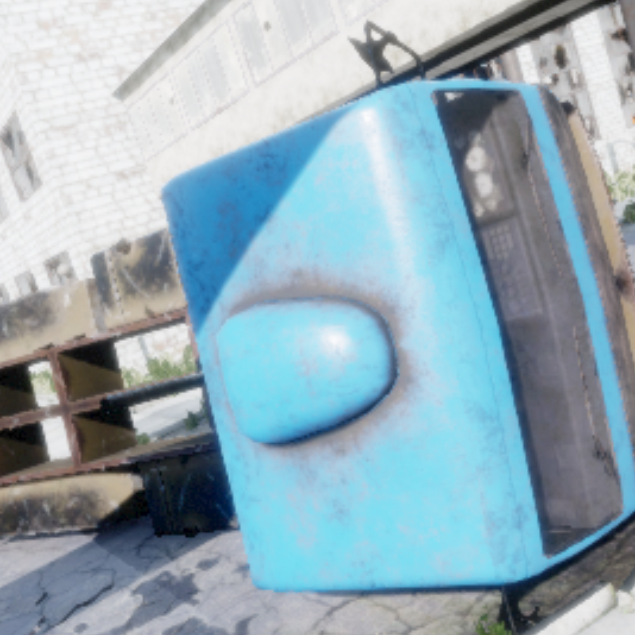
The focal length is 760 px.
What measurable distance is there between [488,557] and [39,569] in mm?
5898

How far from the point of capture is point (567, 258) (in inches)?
195

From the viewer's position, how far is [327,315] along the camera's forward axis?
4.17 metres

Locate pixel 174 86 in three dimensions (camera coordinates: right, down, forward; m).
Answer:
(-3.52, -5.55, 18.25)

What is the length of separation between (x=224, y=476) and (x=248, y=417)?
342 centimetres

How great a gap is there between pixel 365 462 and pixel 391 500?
25cm

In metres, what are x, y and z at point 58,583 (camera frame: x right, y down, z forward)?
(-2.70, 2.75, 7.62)

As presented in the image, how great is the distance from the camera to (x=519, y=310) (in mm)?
5089

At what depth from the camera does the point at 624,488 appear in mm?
4994

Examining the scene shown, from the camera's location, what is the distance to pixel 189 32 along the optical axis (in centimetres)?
1693

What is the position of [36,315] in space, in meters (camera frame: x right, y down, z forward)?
(-3.28, -0.02, 8.59)

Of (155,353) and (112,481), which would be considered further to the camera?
(155,353)

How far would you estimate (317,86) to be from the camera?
46.3 feet

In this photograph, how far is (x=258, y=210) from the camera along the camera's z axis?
4520 millimetres

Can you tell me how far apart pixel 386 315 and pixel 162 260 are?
13.1 ft

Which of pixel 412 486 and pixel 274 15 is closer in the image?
pixel 412 486

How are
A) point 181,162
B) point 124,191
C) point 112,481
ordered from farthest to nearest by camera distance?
point 124,191
point 181,162
point 112,481

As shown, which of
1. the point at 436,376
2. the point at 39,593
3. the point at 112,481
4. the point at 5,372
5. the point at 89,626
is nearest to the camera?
the point at 436,376

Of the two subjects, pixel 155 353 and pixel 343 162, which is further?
pixel 155 353

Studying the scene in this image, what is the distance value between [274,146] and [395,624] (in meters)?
3.23

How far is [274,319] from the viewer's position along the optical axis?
4.28 metres

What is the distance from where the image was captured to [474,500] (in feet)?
13.6

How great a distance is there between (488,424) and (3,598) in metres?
5.96
